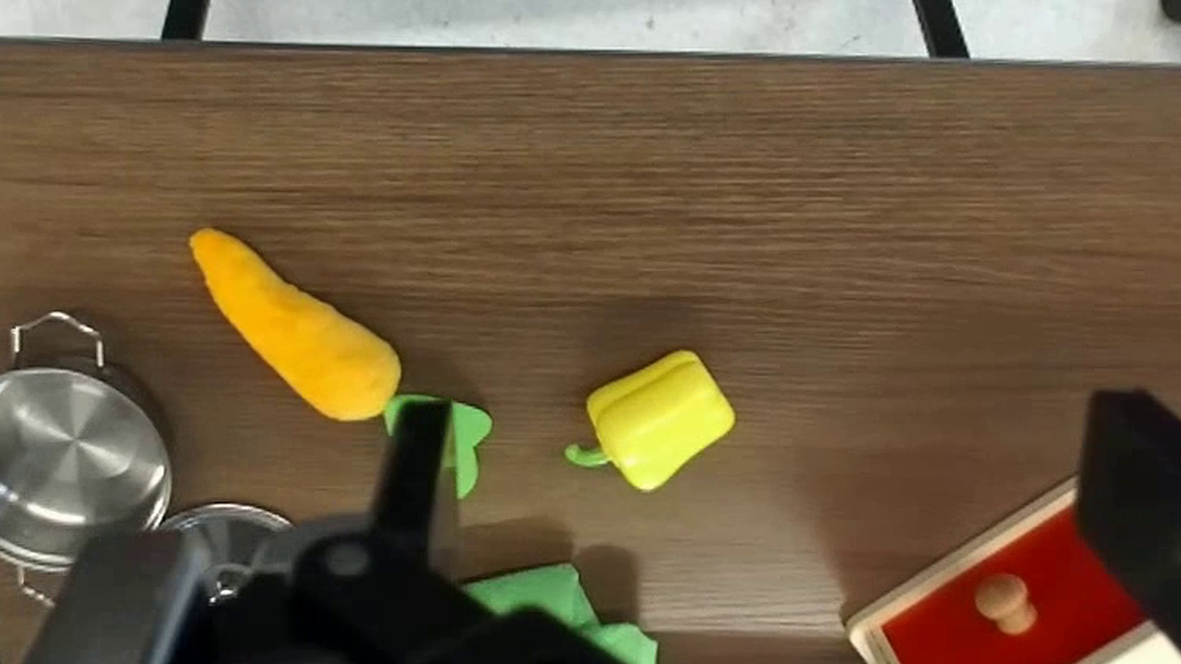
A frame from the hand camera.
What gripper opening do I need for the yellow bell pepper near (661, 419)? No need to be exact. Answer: Around 0.05 m, I'd say.
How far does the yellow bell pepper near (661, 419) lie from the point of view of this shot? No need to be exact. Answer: It's about 0.50 m away.
